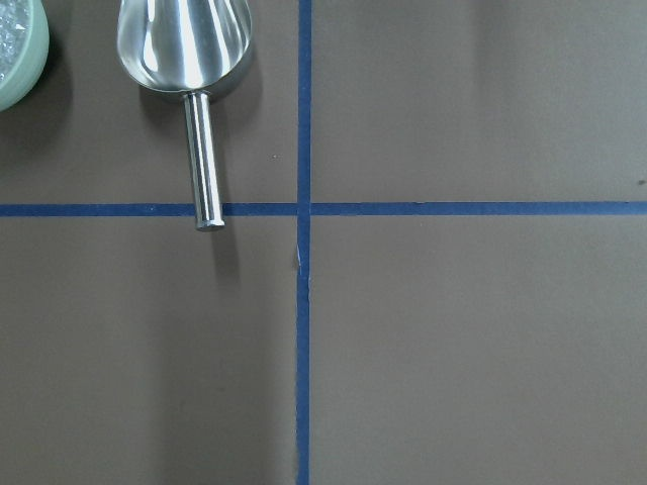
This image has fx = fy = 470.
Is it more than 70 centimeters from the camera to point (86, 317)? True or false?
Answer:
false
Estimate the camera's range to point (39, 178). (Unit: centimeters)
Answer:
~36.8 centimeters
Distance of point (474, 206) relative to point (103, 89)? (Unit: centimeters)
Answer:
~30.5 centimeters
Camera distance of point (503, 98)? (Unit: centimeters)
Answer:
~36.2 centimeters
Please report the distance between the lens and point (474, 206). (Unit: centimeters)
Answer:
~36.0 centimeters
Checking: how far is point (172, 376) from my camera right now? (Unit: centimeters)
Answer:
~36.0 centimeters
